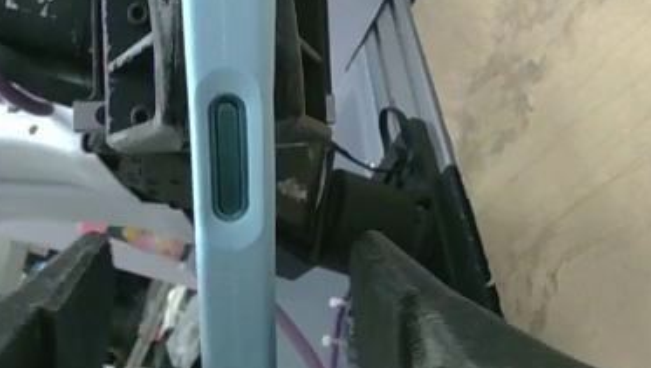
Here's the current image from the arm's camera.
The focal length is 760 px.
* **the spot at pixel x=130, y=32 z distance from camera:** 8 inches.
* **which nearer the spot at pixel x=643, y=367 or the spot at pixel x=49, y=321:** The spot at pixel x=49, y=321.
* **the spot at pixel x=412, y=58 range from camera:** 24 inches.
